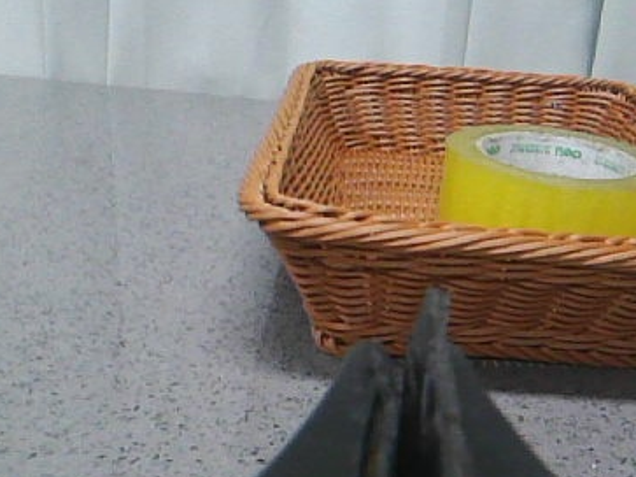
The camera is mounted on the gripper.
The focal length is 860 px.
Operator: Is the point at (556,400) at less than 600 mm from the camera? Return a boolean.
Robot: True
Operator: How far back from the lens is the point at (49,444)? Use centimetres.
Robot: Approximately 29 cm
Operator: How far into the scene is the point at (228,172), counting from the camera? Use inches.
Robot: Approximately 23 in
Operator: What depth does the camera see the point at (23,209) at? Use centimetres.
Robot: Approximately 49 cm
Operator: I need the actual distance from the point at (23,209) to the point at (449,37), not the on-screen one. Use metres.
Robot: Approximately 0.41 m
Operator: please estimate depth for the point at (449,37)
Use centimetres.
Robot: Approximately 75 cm
